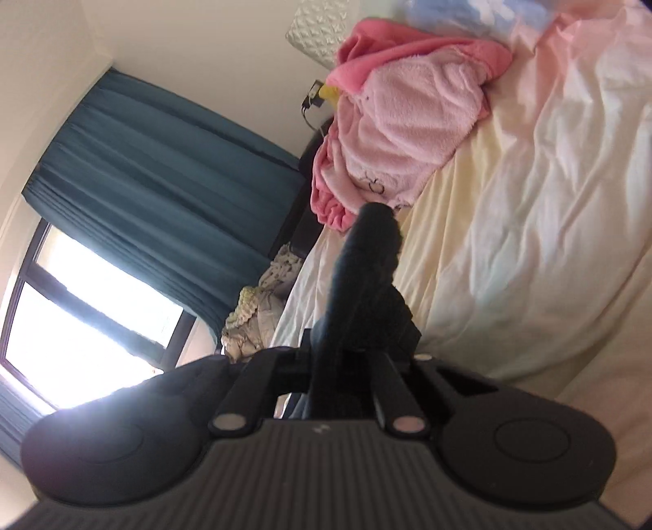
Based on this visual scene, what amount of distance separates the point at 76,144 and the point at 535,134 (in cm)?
230.5

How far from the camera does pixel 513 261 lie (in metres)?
0.214

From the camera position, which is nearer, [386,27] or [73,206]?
[386,27]

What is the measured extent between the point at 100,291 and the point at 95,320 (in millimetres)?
202

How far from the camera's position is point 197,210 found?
1712 millimetres

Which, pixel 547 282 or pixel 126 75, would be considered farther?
pixel 126 75

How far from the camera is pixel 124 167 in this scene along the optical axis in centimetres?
156.1

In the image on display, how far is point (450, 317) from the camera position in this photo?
27.2 centimetres

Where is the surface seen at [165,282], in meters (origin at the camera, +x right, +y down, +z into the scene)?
(-0.873, 0.112, 1.576)

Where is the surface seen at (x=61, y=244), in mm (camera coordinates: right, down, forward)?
(-1804, -124, 1561)

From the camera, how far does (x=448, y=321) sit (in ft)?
0.896

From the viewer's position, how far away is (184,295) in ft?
5.205

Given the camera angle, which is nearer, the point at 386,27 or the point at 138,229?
the point at 386,27

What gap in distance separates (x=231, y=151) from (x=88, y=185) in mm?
980

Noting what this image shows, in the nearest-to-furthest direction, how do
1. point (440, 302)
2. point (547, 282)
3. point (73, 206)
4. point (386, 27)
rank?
point (547, 282), point (440, 302), point (386, 27), point (73, 206)

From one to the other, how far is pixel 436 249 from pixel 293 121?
1.514m

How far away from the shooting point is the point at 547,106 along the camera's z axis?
0.218 m

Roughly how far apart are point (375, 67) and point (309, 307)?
0.462m

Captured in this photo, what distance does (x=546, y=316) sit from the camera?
163 mm

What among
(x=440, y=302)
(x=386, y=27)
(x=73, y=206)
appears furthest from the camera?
(x=73, y=206)

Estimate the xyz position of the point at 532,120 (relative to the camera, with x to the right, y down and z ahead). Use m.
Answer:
(0.229, -0.153, 0.241)

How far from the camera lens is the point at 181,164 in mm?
1701

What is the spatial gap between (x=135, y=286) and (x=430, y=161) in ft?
6.307
